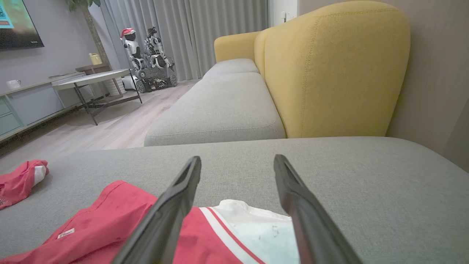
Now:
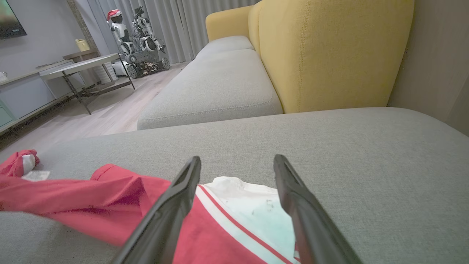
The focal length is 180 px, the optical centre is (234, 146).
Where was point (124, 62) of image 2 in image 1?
[134, 77]
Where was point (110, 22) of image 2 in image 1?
[124, 39]
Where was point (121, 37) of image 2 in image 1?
[133, 54]
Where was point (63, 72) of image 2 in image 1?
[74, 84]
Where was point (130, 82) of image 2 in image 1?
[138, 96]
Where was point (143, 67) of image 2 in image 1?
[151, 83]
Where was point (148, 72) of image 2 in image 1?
[156, 87]
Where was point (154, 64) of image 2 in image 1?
[162, 80]
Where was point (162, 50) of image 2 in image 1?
[171, 67]
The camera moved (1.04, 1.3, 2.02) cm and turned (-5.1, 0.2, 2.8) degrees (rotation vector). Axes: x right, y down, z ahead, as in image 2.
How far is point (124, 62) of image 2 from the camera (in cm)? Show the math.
Same point in image 1: (134, 77)
Lens distortion: small
Corrected for the turn = (134, 77) rotated by (5.1, -0.2, -2.8) degrees = (126, 63)
Parallax in x = 126 − 124 = 2 px, too small to triangulate
Estimated depth ≈ 312.7 cm
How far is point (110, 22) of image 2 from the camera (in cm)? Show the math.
Same point in image 1: (124, 39)
Lens distortion: too large to triangulate
Estimated depth ≈ 295.1 cm
